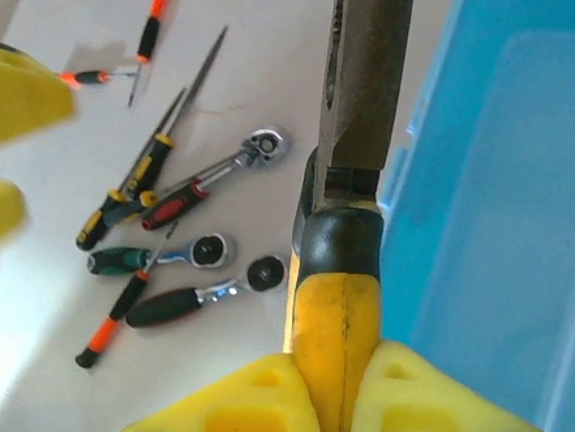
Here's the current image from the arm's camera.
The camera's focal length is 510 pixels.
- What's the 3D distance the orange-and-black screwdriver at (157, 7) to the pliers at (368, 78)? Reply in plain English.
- Straight-line distance, the orange-and-black screwdriver at (157, 7) to the pliers at (368, 78): 19.1 inches.
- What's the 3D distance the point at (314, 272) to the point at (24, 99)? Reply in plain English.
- Straight-line distance, the point at (314, 272) to the point at (24, 99): 7.9 inches.
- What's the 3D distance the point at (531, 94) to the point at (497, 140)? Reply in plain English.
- Straight-line distance, the point at (531, 94) to the point at (497, 140): 1.3 inches.
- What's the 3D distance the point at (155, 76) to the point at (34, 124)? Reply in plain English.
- Straight-line distance, the point at (155, 76) to the point at (34, 124): 10.8 inches.
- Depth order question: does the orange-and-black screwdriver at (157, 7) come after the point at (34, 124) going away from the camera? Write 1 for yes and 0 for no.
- 1
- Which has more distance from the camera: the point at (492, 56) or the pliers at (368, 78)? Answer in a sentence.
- Comparing how far the pliers at (368, 78) and the point at (492, 56) are from the camera, the farther is the point at (492, 56).
